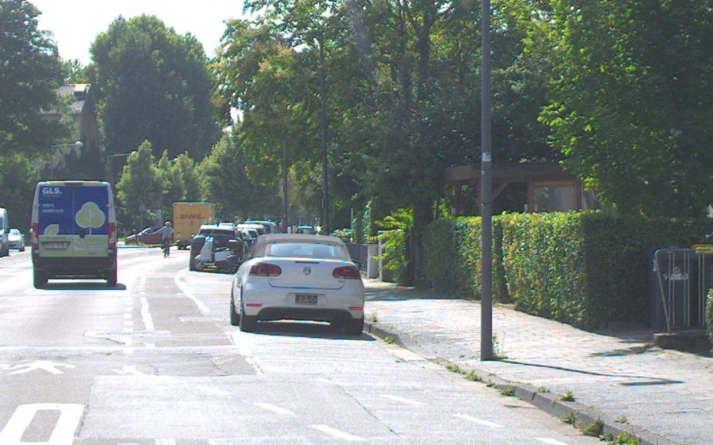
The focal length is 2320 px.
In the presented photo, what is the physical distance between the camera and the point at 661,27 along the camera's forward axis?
30428 mm

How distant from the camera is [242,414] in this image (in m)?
19.3

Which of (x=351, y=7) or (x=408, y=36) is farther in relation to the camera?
(x=351, y=7)

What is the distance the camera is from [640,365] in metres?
25.7

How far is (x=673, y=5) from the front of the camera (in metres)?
30.5

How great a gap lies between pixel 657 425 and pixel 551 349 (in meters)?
10.9

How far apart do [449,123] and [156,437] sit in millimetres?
31670

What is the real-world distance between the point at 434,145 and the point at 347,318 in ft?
55.3

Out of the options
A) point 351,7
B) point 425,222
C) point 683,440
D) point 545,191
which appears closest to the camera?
point 683,440

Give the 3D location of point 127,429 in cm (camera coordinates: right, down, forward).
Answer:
(-177, 159, 1797)

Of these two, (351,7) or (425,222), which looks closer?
(425,222)

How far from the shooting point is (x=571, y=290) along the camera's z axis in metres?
32.8

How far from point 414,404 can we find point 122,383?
12.3ft

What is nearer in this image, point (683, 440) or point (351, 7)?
point (683, 440)

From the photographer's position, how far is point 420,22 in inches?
2087

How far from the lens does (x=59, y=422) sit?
61.1 ft

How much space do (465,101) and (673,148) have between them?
19560mm

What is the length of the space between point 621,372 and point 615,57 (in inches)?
259

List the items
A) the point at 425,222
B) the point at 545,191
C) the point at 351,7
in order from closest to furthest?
1. the point at 545,191
2. the point at 425,222
3. the point at 351,7

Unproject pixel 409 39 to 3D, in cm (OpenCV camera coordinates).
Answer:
(121, -415, 5298)

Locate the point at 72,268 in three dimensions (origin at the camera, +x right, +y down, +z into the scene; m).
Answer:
(-6.81, 1.10, 55.90)

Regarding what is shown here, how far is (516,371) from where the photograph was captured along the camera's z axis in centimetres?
2554

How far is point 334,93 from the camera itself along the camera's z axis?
51.5 meters
